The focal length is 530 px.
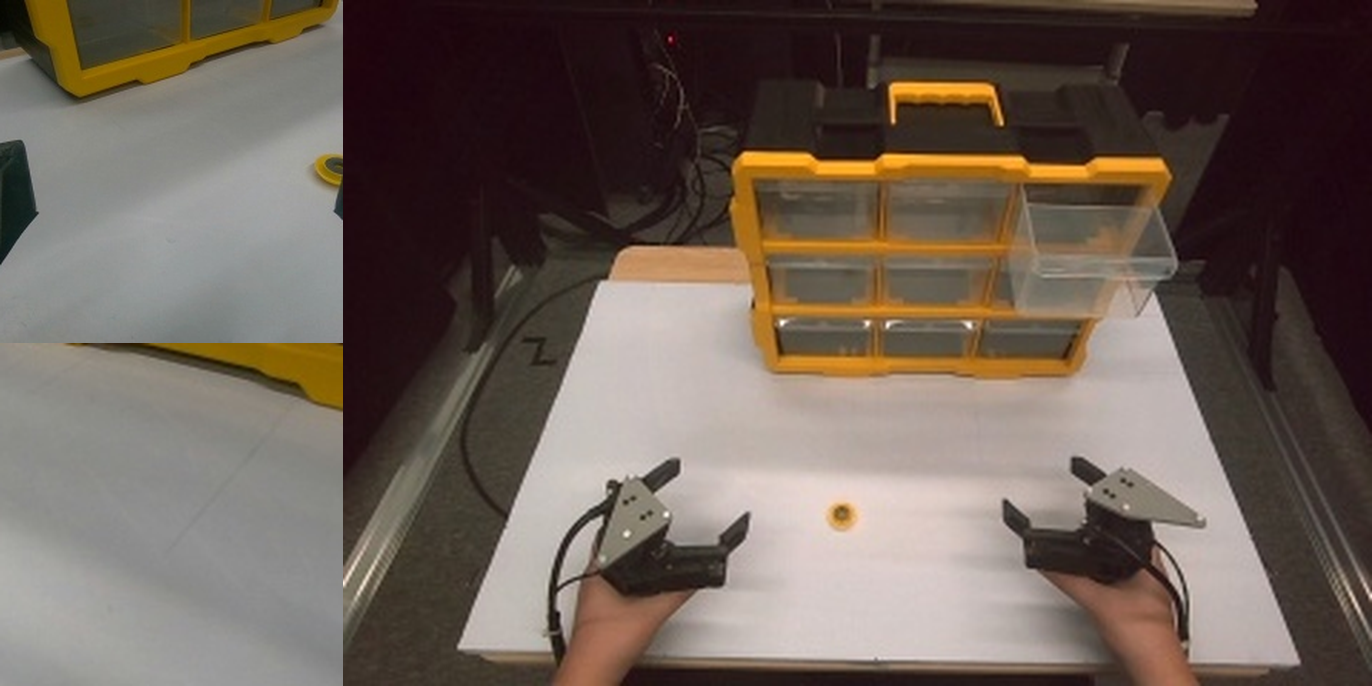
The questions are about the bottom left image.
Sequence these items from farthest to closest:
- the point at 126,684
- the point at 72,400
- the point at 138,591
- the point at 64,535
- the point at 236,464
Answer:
the point at 72,400 > the point at 236,464 > the point at 64,535 > the point at 138,591 > the point at 126,684

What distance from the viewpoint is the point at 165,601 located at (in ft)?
0.548

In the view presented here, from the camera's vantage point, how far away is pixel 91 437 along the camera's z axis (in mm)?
240

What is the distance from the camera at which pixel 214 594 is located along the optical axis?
0.169 meters

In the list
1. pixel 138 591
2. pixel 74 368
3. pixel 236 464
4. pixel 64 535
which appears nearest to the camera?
pixel 138 591

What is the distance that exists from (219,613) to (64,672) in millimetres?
49

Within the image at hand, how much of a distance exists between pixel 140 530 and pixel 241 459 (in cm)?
5.9

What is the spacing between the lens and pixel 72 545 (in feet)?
0.612

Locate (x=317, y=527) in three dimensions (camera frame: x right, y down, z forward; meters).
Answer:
(0.052, 0.005, 0.193)

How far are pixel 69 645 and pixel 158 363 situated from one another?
0.187 m

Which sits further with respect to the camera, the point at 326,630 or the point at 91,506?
the point at 91,506

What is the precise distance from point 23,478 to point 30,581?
0.191 feet

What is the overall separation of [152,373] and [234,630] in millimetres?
171

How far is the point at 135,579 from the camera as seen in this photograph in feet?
0.572

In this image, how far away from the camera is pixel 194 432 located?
9.53 inches

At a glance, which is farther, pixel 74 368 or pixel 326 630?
pixel 74 368

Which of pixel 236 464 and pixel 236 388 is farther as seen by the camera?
pixel 236 388

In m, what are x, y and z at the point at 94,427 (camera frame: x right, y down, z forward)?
(-0.036, -0.040, 0.246)

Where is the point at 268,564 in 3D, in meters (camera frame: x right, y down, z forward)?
(0.032, 0.017, 0.179)

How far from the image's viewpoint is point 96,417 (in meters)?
0.253

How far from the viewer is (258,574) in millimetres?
176

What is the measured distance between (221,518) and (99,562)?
4.9 cm

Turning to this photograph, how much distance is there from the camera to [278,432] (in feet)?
0.791
